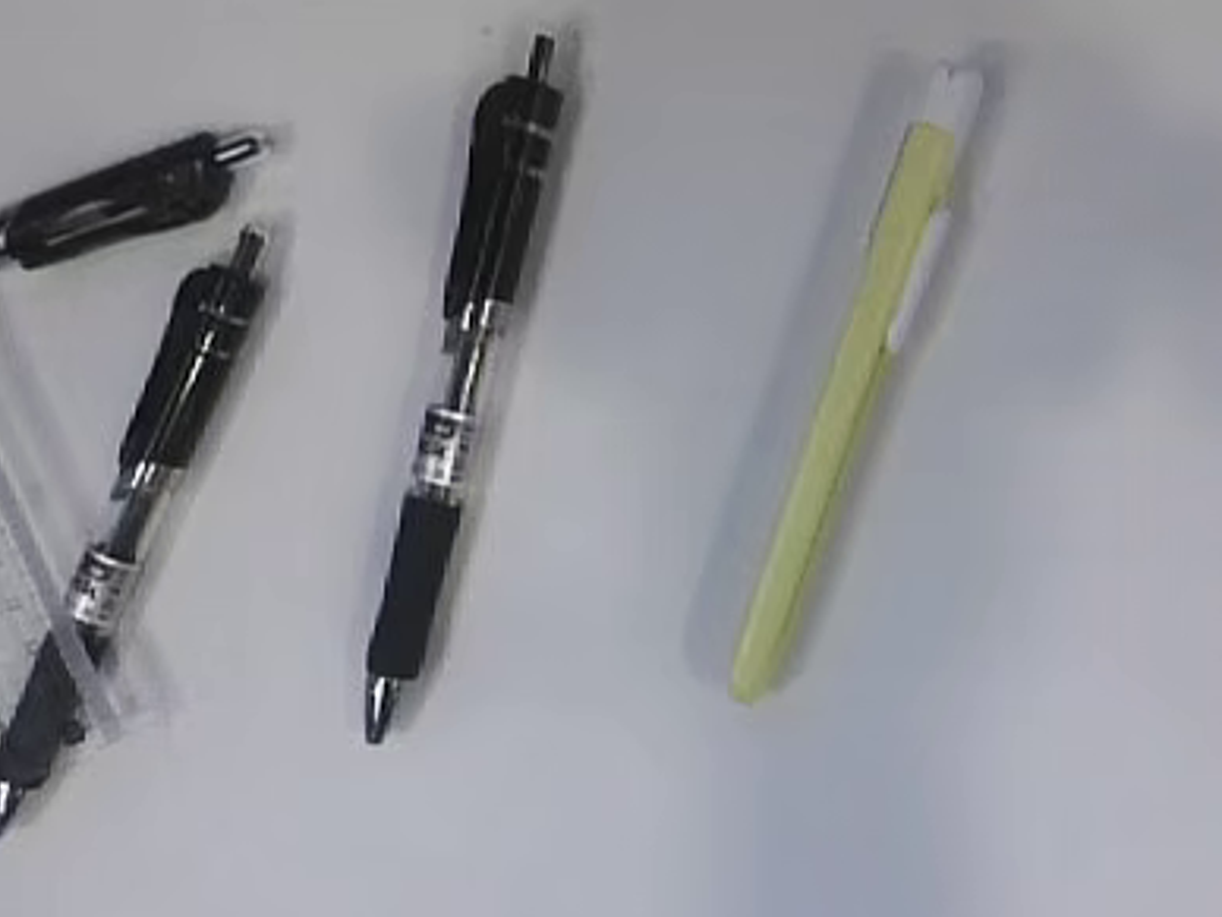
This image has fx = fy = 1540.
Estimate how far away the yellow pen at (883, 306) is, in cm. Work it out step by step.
Physical span ≈ 12.6 cm
Edge pixels: (752, 701), (962, 70)
Span in pixels = √((962 - 752)² + (701 - 70)²) = 665 px
Depth = focal length × physical span / span in pixels = 1540 × 12.6 / 665 = 29.2 cm
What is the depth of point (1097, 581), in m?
0.304
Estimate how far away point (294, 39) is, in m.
0.319
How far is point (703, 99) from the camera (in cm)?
30.6
